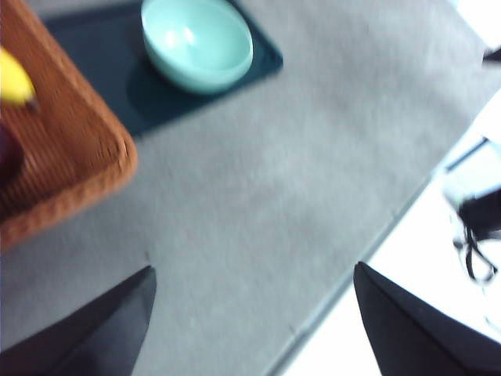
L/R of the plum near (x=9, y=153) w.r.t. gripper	left
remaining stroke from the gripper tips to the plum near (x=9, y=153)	6in
